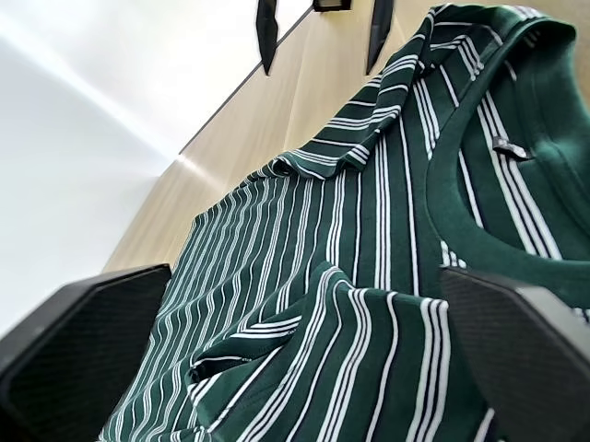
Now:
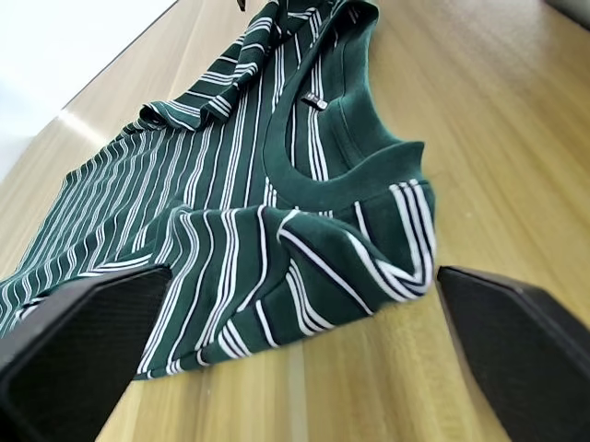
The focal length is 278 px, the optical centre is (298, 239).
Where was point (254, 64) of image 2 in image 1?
[398, 107]
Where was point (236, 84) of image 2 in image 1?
[378, 130]
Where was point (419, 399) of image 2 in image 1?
out of view
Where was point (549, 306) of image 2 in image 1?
on the gripper
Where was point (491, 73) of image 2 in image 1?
out of view
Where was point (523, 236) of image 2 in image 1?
out of view
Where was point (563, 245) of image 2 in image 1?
out of view
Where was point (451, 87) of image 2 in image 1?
out of view
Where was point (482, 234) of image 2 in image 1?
out of view
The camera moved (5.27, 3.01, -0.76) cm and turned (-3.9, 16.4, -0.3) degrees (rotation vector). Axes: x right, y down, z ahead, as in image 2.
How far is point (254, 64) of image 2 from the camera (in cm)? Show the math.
Match in image 1: (398, 107)
Lens distortion: small
Without the rotation = (398, 107) rotated by (3.9, -16.4, 0.3) degrees = (317, 92)
Parallax in x = 317 - 254 = 63 px
Pixels from centre = 317 - 298 = 19 px
Depth = (focal length · move right - pixels from centre · move ahead) / parallax = (278 · 5.27 - 19 · (-0.76)) / 63 = (1465.06 - (-14.44)) / 63 = 1479.5 / 63 = 23.5 cm
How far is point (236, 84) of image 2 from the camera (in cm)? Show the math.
Match in image 1: (378, 130)
Lens distortion: small
Without the rotation = (378, 130) rotated by (3.9, -16.4, 0.3) degrees = (298, 113)
Parallax in x = 298 - 236 = 62 px
Pixels from centre = 298 - 298 = 0 px
Depth = (focal length · move right - pixels from centre · move ahead) / parallax = (278 · 5.27 - 0 · (-0.76)) / 62 = (1465.06 - 0) / 62 = 1465.06 / 62 = 23.6 cm
